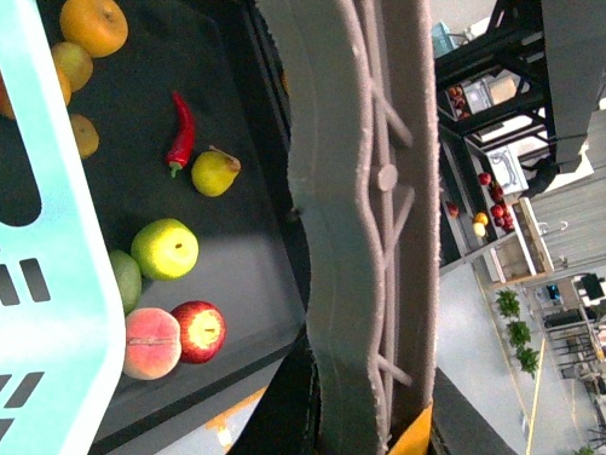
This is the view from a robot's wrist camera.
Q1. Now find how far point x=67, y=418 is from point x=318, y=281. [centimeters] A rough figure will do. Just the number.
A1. 19

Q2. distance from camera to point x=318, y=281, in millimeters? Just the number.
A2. 63

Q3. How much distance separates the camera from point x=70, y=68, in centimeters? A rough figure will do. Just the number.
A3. 56

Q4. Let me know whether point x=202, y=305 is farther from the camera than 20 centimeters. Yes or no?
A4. yes

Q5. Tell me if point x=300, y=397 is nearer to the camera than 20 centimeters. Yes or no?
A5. yes

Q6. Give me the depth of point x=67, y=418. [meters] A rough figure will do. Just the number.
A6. 0.21

